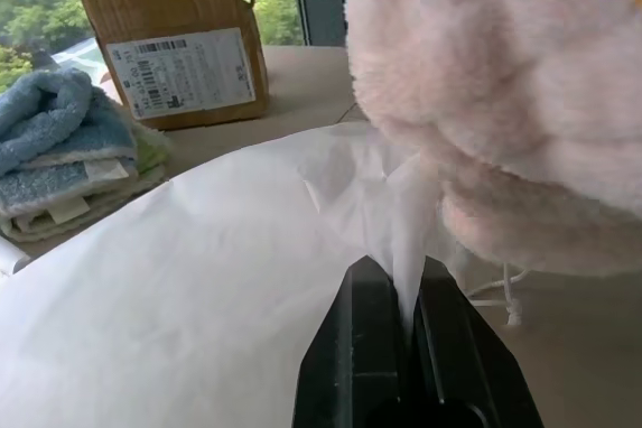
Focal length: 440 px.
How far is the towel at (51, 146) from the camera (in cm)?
28.9
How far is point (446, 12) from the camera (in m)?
0.069
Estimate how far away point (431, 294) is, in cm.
7.4
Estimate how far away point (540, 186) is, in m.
0.089
